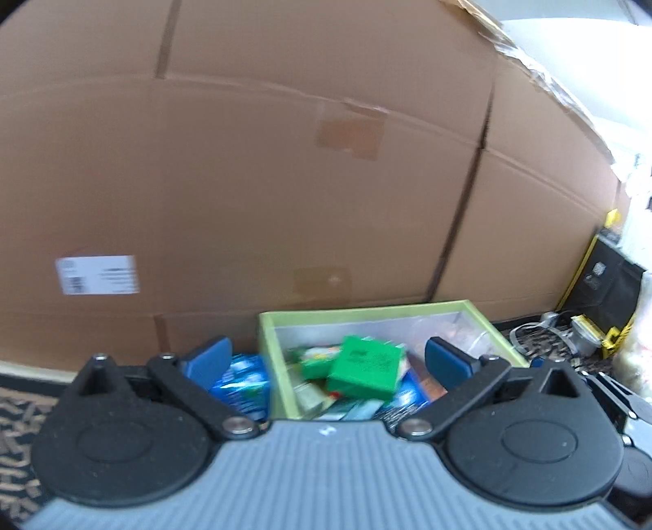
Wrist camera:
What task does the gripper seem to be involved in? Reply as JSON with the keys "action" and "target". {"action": "picking up or placing items", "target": "open bin of small packaged goods"}
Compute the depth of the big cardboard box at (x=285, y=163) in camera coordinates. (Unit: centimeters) 24.3 cm
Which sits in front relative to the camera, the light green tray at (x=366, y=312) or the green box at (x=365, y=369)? The green box
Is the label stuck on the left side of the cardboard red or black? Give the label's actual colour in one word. White
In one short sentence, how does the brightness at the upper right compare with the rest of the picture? The upper right is much brighter and looks washed out.
